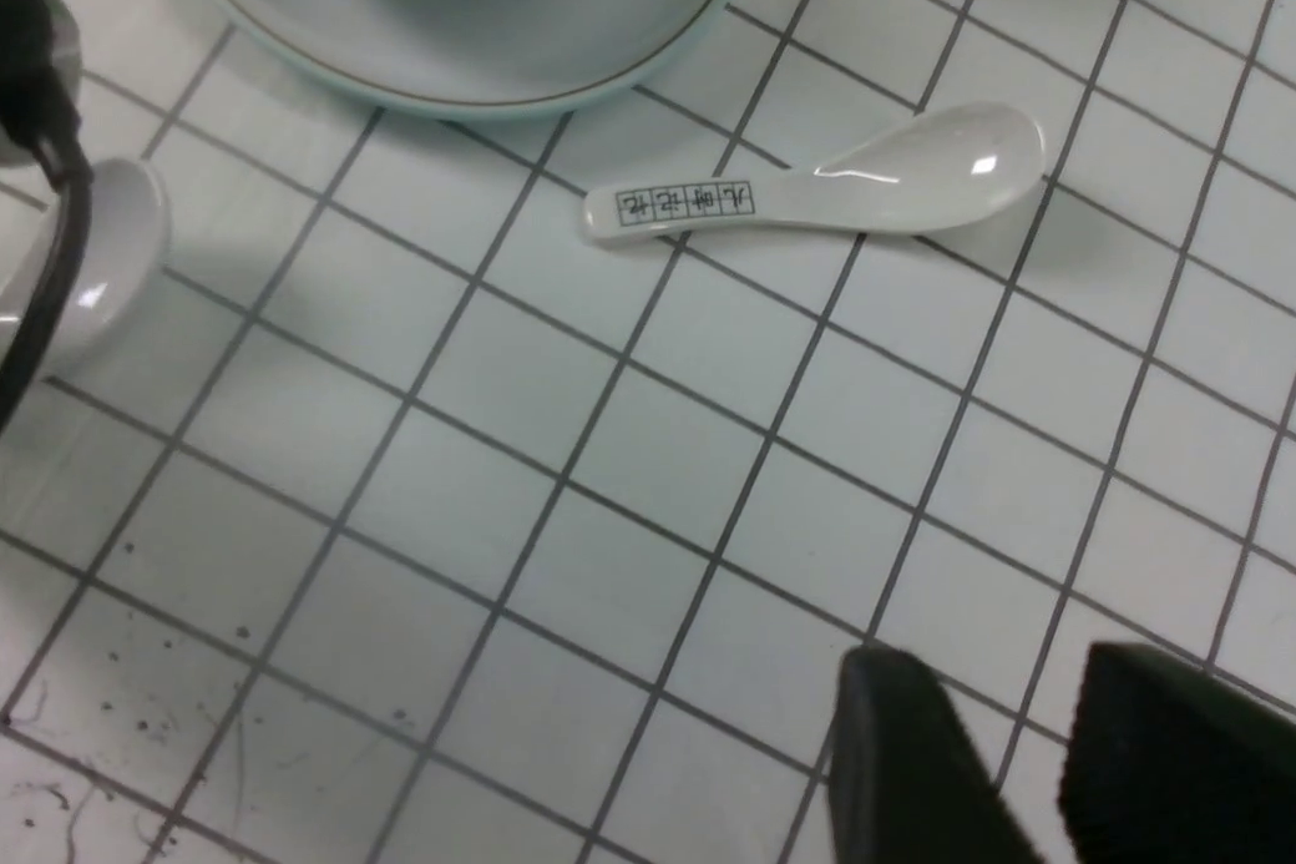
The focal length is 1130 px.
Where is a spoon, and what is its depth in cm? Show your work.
Pixel: (950, 167)
Endpoints: (645, 238), (1043, 146)
Size in the image = √((1043 − 645)² + (238 − 146)²) = 408 px
True size ≈ 11.8 cm
Distance from the camera = focal length × true size ÷ size in the image = 1130 × 11.8 ÷ 408 = 32.7 cm
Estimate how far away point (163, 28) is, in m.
0.33
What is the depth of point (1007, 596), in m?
0.33
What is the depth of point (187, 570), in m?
0.29
